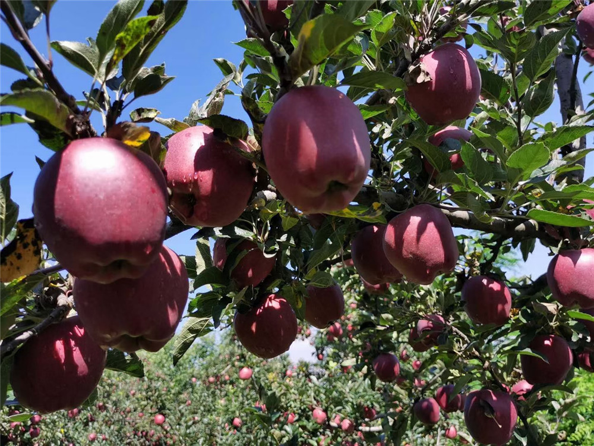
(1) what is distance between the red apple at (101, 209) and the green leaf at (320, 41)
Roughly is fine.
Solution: Looks like 17 centimeters.
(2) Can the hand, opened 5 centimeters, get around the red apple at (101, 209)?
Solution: no
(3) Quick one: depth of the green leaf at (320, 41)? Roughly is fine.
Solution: I'd estimate 42 centimeters.
